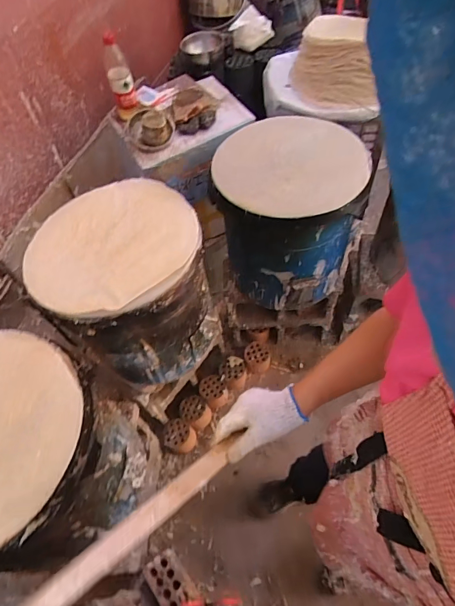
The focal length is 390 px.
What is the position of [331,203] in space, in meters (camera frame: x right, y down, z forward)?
(0.230, -0.220, 0.854)

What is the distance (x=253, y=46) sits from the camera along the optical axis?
1.272m

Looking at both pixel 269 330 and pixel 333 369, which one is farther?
pixel 269 330

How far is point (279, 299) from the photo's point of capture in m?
1.132

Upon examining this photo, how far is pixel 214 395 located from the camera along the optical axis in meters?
1.370

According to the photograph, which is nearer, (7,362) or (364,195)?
(7,362)

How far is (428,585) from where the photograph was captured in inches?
17.05

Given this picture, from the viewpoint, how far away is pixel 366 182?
86.6 centimetres

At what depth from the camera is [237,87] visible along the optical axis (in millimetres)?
1268

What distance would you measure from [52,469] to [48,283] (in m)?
0.380

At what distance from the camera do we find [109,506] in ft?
2.574

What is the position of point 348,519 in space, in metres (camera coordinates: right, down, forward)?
(0.177, 0.315, 0.563)

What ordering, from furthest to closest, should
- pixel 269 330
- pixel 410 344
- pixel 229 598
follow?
pixel 269 330, pixel 229 598, pixel 410 344

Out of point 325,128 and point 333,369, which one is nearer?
point 333,369

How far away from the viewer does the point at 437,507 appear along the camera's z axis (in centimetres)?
31.2

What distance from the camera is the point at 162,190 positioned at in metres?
0.886

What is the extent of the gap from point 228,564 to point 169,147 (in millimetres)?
1253

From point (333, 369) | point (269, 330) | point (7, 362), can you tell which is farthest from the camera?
point (269, 330)

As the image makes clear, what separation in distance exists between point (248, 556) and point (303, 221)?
1.013 m

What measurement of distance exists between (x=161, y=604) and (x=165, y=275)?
3.152 ft

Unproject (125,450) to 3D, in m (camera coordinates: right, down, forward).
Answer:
(-0.215, 0.311, 0.818)

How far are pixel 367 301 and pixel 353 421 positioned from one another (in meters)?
0.696

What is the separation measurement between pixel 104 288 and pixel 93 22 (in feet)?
3.343
